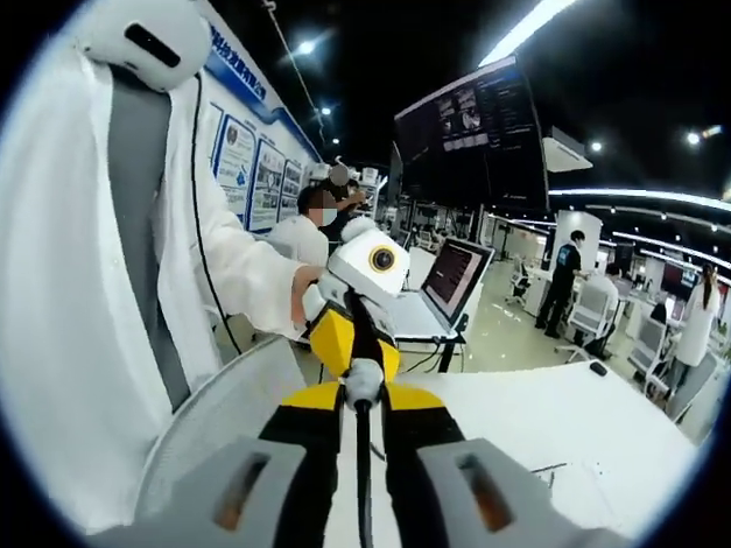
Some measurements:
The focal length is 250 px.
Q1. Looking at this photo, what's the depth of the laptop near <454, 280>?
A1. 69.4 centimeters

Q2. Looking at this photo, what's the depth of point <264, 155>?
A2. 238.4 centimeters

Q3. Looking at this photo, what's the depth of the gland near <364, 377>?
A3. 12.0 centimeters

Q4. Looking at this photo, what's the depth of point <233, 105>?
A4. 154.3 centimeters

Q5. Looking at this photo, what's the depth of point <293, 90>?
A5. 238.7 centimeters

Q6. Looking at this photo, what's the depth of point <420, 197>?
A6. 83.5 centimeters

